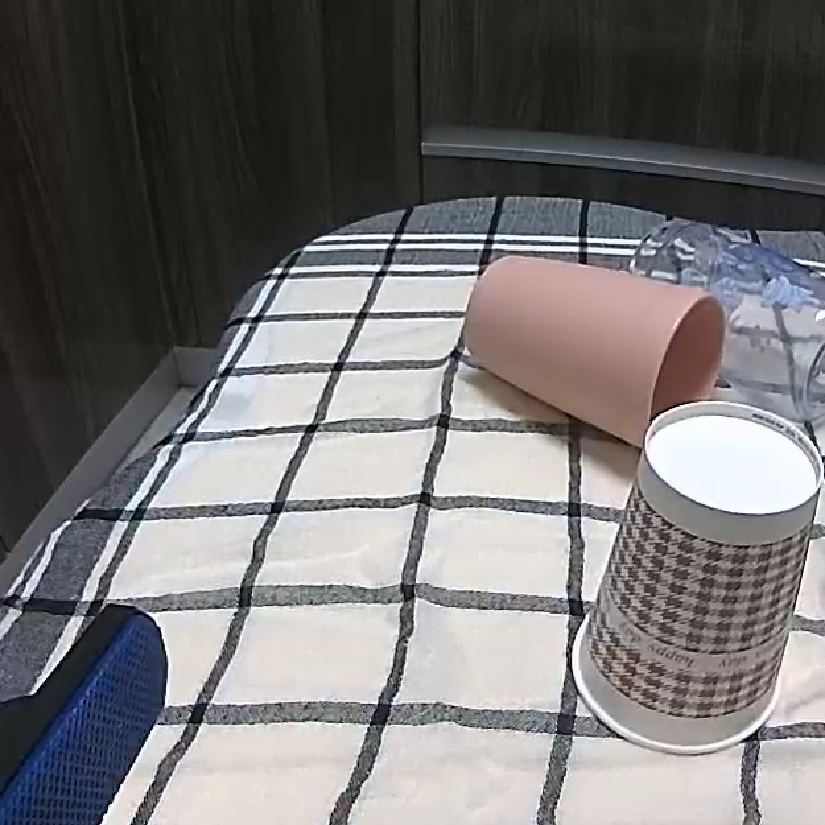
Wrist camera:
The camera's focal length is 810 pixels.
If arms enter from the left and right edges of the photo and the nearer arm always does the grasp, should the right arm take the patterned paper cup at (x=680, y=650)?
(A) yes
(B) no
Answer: (A) yes
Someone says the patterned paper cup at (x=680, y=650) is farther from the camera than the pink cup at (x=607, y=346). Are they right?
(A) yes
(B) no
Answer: (B) no
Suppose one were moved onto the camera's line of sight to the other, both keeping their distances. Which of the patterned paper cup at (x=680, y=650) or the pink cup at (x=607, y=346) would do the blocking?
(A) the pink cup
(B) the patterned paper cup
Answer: (B) the patterned paper cup
